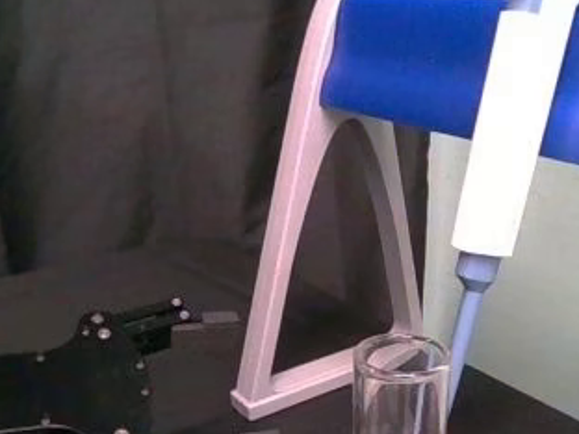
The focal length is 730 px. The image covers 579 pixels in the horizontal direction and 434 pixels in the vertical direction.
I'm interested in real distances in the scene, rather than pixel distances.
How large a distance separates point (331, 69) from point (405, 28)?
2.54 inches

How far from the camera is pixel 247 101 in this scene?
78.3cm

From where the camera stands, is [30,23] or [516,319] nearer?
[30,23]

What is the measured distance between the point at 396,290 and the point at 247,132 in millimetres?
284

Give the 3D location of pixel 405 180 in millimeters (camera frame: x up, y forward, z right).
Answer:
(47, 967, 154)

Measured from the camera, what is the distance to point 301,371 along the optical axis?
54.1cm

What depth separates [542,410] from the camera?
1.625 feet

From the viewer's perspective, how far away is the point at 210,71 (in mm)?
758

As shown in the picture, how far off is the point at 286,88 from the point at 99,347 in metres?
0.507

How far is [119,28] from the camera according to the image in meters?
0.710

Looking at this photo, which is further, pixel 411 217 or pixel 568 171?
pixel 411 217

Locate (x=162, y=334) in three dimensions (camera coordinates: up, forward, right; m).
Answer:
(-0.059, 0.364, -0.063)

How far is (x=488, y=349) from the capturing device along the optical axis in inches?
36.30

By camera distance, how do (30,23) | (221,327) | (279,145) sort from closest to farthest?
(221,327), (30,23), (279,145)

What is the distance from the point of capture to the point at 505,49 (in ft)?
0.994

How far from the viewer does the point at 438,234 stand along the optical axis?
3.209 feet

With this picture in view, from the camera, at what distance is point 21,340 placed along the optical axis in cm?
59.9

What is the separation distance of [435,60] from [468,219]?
0.104 meters

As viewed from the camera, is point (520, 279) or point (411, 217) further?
point (411, 217)

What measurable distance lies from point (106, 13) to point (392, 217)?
0.346m

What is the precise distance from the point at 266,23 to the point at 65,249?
30.7 centimetres

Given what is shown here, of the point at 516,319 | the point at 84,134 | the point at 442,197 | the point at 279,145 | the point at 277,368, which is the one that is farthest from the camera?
the point at 442,197

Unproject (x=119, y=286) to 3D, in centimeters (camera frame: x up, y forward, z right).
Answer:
(-6.6, 68.8, -15.8)
